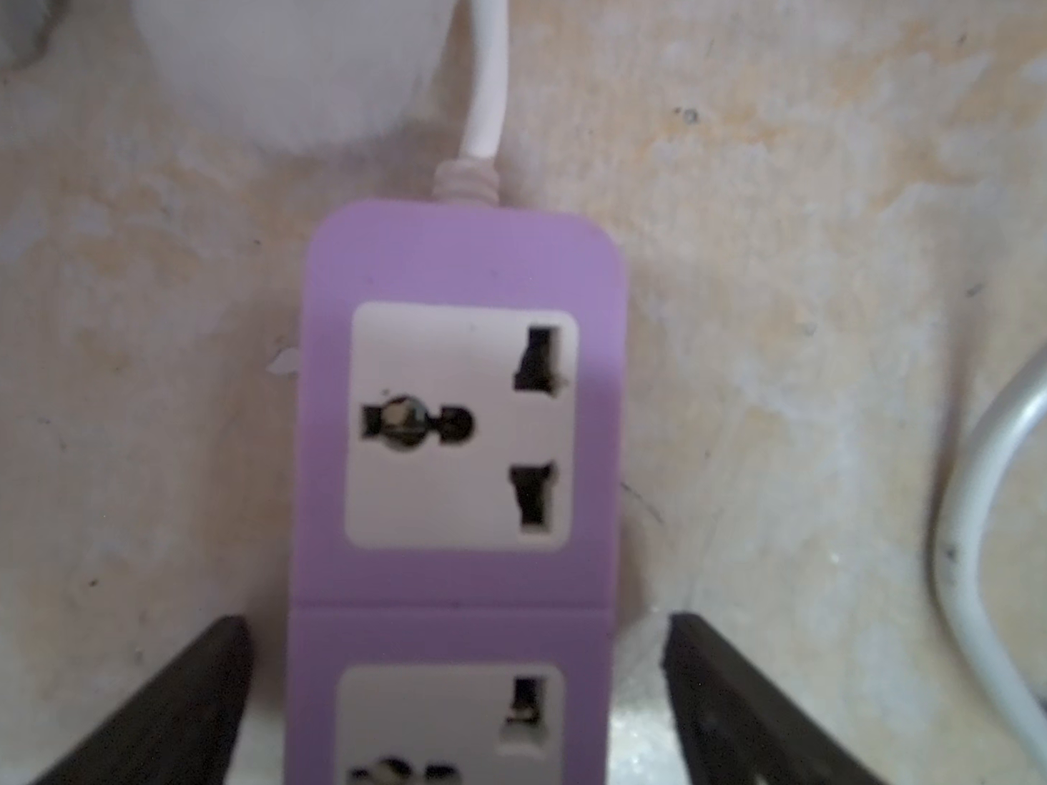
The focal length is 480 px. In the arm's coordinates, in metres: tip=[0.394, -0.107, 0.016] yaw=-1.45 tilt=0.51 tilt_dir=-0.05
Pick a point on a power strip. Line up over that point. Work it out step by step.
Power strip: pixel (463, 421)
Going straight down, the gripper lands at: (455, 641)
Offset right in the picture ~ -0.001 m
Offset up in the picture ~ 0.042 m
Picture right, in the arm's axes = (cos(yaw), sin(yaw)) = (cos(-1.45), sin(-1.45)) = (0.121, -0.993)
Picture up, in the arm's axes = (-sin(yaw), cos(yaw)) = (0.993, 0.121)
Move = offset right * picture right + offset up * picture up = -0.001 * (0.121, -0.993) + 0.042 * (0.993, 0.121) = (0.042, 0.006) m
Target = tip + move = (0.394, -0.107) + (0.042, 0.006) = (0.436, -0.101) m
Length of the move = sqrt(0.042**2 + 0.006**2) = 0.042 m
Already lined up (within 0.02 m)? 0.042 >= 0.02, so no
